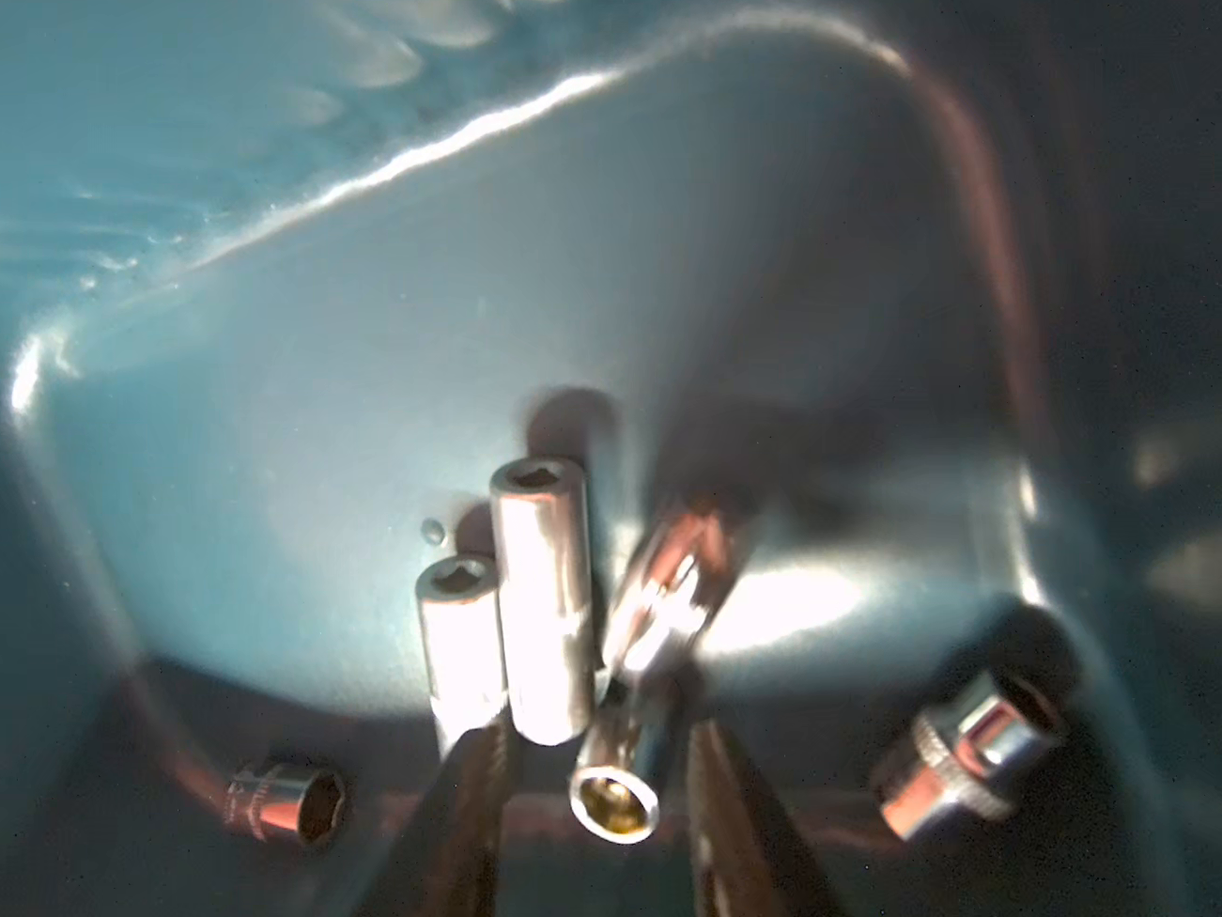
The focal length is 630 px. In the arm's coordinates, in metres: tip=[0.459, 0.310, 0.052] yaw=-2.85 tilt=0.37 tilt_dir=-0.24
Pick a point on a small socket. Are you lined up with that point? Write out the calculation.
Small socket: at (614, 794)
Spot straight below the gripper: (626, 675)
Offset right in the picture ≈ 0.000 m
Offset up in the picture ≈ -0.016 m
Picture right, in the arm's axes = (cos(yaw), sin(yaw)) = (cos(-2.85), sin(-2.85)) = (-0.958, -0.287)
Picture up, in the arm's axes = (-sin(yaw), cos(yaw)) = (0.287, -0.958)
Move = offset right · picture right + offset up · picture up = 0.000 · (-0.958, -0.287) + (-0.016) · (0.287, -0.958) = (-0.005, 0.015) m
Target = tip + move = (0.459, 0.310) + (-0.005, 0.015) = (0.454, 0.325) m
Distance to move = √((-0.005)² + 0.015²) = 0.016 m
Lined up (within 0.02 m)? 0.016 < 0.02, so yes
